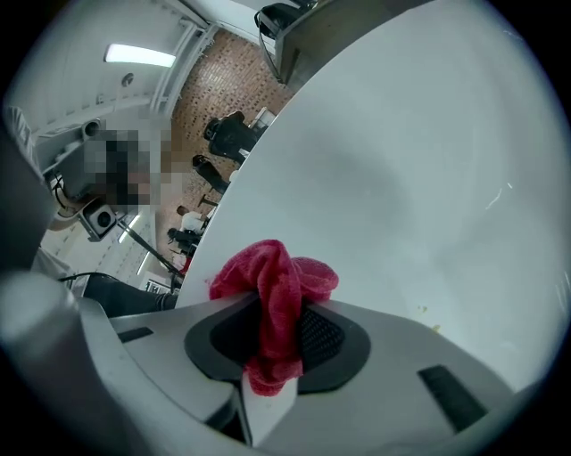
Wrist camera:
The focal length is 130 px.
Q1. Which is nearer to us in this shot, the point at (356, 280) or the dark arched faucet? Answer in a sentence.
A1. No dark arched faucet in view, so I can't say.

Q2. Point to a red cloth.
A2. (278, 295)

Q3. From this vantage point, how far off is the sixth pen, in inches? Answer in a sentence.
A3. I don't see the sixth pen anywhere in the frame.

